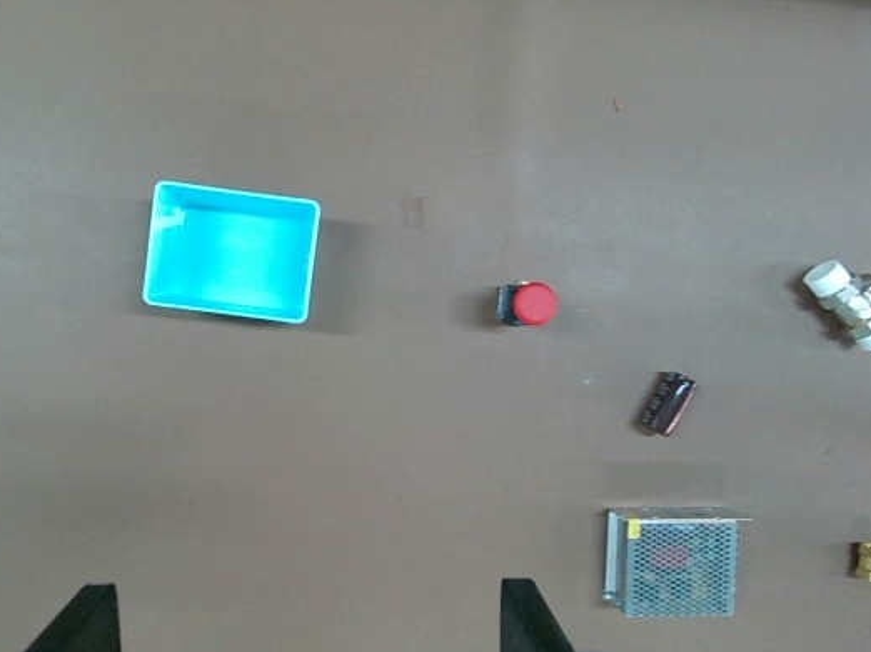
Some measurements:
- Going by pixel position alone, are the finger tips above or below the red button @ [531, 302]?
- below
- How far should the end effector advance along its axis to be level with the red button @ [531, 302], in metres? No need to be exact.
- 0.41 metres
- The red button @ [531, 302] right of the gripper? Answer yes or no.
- yes
